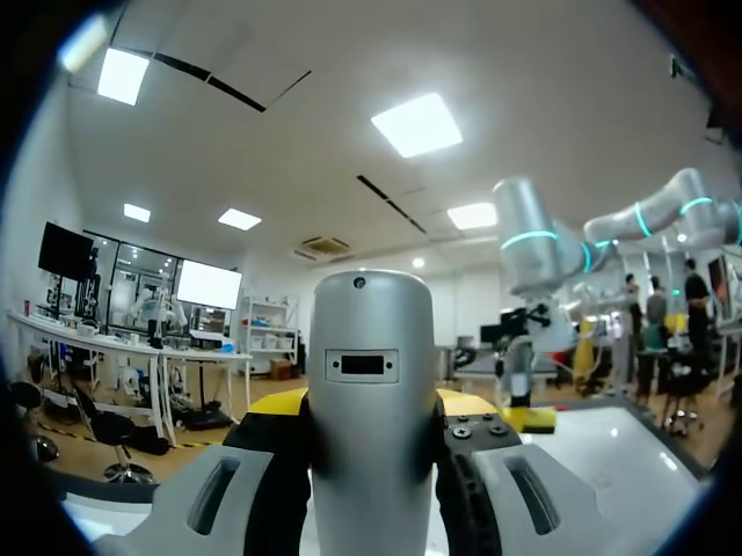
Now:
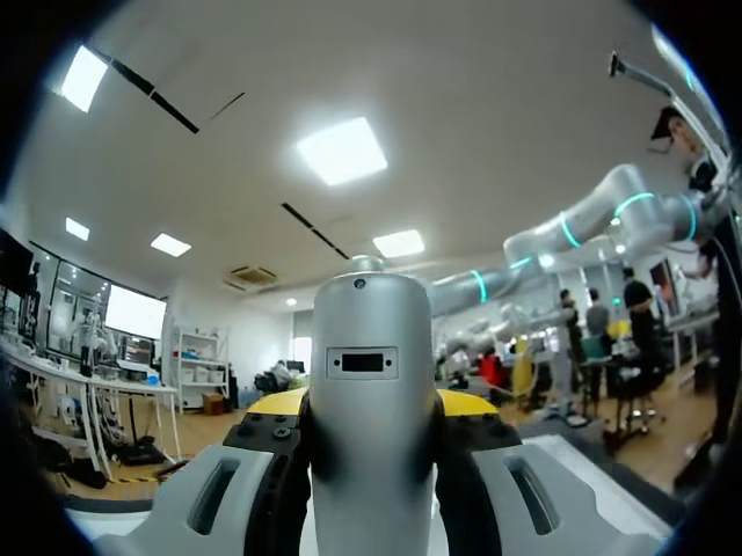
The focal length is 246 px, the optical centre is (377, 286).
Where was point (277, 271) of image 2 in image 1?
[350, 242]
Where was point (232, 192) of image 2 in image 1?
[305, 167]
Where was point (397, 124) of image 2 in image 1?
[469, 99]
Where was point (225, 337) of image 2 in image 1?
[295, 305]
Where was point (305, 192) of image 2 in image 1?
[380, 165]
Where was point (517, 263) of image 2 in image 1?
[594, 245]
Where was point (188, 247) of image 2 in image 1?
[258, 220]
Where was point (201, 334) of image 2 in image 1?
[271, 302]
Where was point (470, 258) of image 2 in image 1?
hidden
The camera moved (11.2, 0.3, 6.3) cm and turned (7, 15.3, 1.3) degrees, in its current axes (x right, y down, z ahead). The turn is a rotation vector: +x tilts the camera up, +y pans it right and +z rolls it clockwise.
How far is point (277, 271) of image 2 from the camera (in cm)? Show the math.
Match in image 1: (350, 242)
Lens distortion: small
Without the rotation = (350, 242) rotated by (-7, -15.3, -1.3) degrees = (280, 272)
Disparity in x = 280 − 277 = 3 px, too small to triangulate
Depth ≈ 405.0 cm
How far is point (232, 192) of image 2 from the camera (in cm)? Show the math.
Match in image 1: (305, 167)
Lens distortion: too large to triangulate
Depth ≈ 210.6 cm
